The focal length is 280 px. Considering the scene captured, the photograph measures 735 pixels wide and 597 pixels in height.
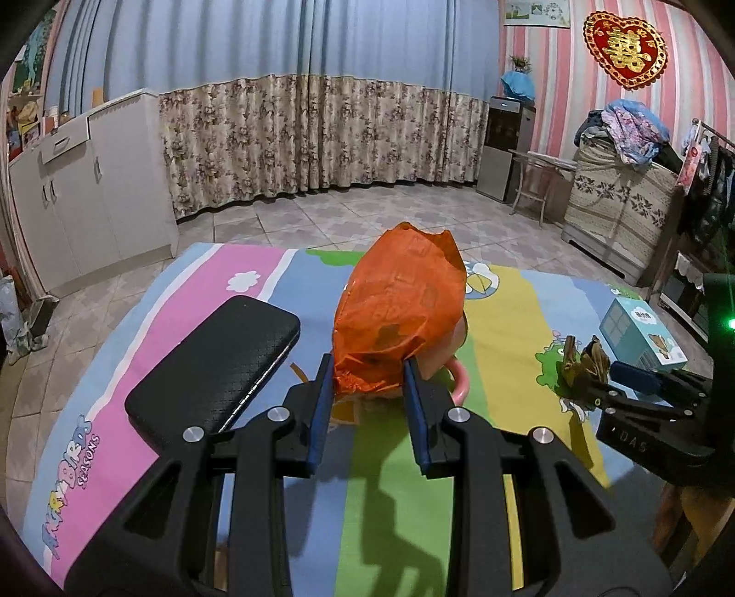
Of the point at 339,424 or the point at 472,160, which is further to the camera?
the point at 472,160

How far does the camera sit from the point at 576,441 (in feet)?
0.48

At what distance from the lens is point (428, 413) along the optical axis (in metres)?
0.08

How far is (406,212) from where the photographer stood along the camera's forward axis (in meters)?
1.89

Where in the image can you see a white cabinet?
[92,193]

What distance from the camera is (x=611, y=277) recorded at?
1.38 metres

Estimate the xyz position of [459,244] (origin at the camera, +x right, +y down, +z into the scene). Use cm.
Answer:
(51.6, -26.3, 152.1)

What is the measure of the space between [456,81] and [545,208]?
1418 mm

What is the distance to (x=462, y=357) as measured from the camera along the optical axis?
218mm

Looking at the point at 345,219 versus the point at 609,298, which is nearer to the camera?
the point at 609,298

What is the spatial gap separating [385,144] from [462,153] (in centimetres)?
85.0

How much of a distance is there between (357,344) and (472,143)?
9.650ft

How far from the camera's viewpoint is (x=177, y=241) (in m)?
1.37

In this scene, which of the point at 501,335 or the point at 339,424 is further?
the point at 501,335

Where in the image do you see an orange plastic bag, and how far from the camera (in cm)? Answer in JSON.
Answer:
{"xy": [399, 302], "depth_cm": 13.0}

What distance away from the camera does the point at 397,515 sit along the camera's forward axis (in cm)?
11.9

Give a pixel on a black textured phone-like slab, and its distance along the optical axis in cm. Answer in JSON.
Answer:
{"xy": [215, 362], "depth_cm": 18.2}

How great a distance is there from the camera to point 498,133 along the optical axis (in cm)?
217.8

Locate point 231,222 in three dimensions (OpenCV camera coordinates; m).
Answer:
(-0.873, -0.447, 1.644)

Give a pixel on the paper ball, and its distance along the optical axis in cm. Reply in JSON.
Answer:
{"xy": [584, 362], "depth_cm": 17.1}

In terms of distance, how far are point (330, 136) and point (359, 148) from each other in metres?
0.28
